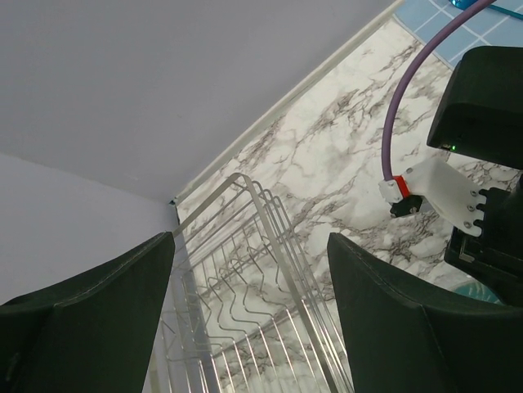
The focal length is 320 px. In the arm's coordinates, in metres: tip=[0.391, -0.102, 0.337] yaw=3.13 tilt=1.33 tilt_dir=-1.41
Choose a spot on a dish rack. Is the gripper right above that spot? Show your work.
Dish rack: pixel (248, 325)
Where the gripper would land: (410, 298)
Offset right in the picture ≈ -0.254 m
Offset up in the picture ≈ -0.025 m
Picture right, in the arm's axes = (cos(yaw), sin(yaw)) = (cos(3.13), sin(3.13)) = (-1.000, 0.012)
Picture up, in the arm's axes = (-sin(yaw), cos(yaw)) = (-0.012, -1.000)
Move = offset right × picture right + offset up × picture up = -0.254 × (-1.000, 0.012) + (-0.025) × (-0.012, -1.000) = (0.254, 0.022) m
Goal = tip + move = (0.391, -0.102) + (0.254, 0.022) = (0.645, -0.080) m
Length of the move = √(0.254² + 0.022²) = 0.255 m
Lined up (within 0.02 m)? 0.255 ≥ 0.02, so no
